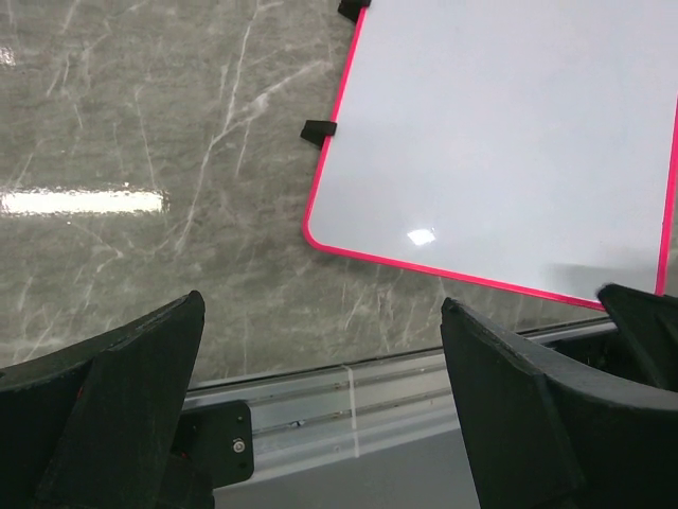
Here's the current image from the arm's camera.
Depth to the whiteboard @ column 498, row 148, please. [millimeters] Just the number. 366
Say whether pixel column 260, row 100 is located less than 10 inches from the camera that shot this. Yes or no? no
